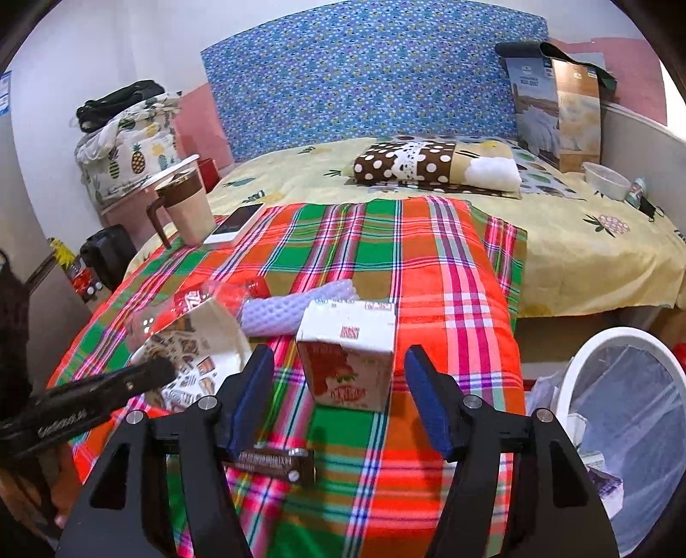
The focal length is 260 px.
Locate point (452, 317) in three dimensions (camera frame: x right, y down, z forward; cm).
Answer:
(10.1, 2.8, 21.0)

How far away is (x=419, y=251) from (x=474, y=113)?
1251mm

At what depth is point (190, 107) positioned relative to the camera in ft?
3.840

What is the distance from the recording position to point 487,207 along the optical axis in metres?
0.522

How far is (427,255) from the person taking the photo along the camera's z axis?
27.7 cm

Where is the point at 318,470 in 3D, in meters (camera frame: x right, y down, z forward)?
(-0.011, 0.120, 0.140)

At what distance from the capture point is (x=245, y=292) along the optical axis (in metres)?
0.248

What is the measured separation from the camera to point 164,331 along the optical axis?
5.69 inches

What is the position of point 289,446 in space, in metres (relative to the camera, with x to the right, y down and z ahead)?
(-0.032, 0.112, 0.157)

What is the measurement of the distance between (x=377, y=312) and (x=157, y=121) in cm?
131.1

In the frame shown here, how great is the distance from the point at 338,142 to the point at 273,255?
1.118 m

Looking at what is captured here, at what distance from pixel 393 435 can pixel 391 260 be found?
18.8 centimetres

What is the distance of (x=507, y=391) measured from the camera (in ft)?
0.491

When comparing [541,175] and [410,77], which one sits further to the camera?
[410,77]

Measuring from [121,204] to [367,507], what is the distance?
4.431 feet

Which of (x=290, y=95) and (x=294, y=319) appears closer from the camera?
(x=294, y=319)

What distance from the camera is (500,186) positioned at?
0.549 m

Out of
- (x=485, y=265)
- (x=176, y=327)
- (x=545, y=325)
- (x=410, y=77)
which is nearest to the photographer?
(x=176, y=327)

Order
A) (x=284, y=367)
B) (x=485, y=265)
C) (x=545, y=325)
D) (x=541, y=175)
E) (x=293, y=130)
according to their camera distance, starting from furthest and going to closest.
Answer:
1. (x=293, y=130)
2. (x=541, y=175)
3. (x=545, y=325)
4. (x=485, y=265)
5. (x=284, y=367)

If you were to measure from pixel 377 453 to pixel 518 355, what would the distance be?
143 millimetres

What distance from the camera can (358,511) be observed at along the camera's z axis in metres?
0.113

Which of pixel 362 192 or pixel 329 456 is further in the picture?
pixel 362 192

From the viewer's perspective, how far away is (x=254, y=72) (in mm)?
1042
